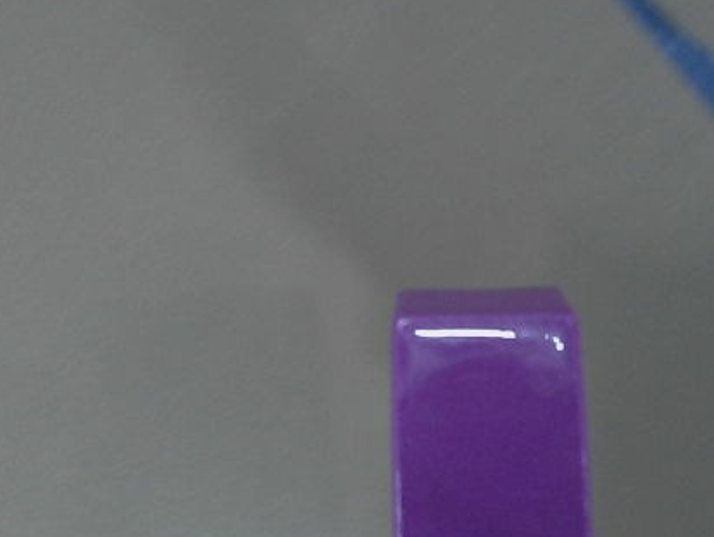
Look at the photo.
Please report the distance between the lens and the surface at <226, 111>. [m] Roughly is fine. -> 0.20 m
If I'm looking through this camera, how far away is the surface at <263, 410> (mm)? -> 205 mm
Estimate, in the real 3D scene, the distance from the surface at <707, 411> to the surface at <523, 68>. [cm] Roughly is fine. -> 11 cm
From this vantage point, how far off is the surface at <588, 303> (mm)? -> 209 mm
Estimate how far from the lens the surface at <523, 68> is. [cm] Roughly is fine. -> 20 cm
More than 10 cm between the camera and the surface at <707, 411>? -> yep
